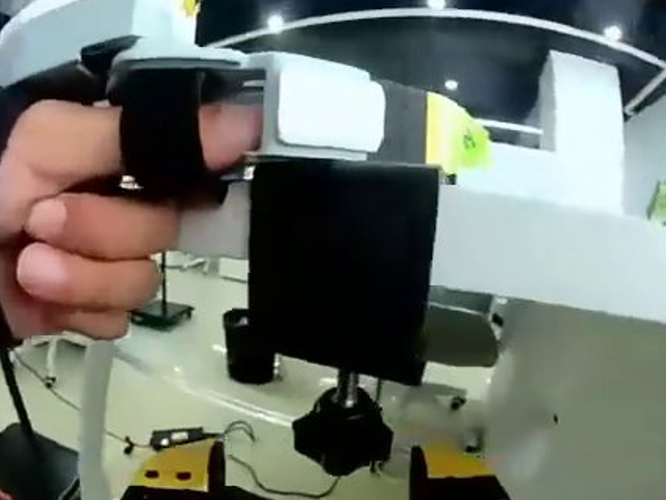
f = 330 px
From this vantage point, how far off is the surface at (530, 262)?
67 millimetres.
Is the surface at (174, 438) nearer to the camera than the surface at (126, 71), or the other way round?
The surface at (126, 71).
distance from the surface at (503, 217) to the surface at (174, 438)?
1174 millimetres.
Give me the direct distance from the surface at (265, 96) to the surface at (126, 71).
35 millimetres.
